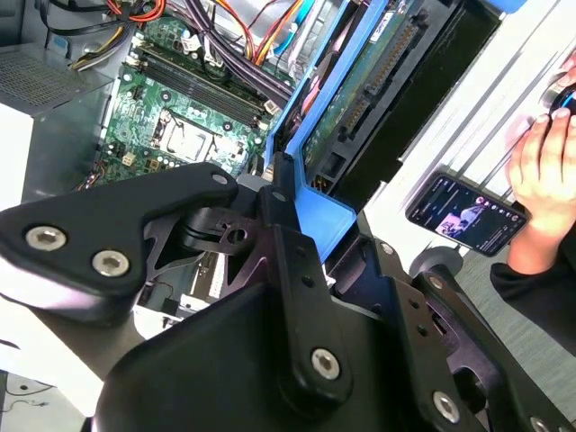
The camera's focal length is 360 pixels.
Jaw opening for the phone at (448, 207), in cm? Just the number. 7.9
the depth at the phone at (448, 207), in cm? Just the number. 47.6
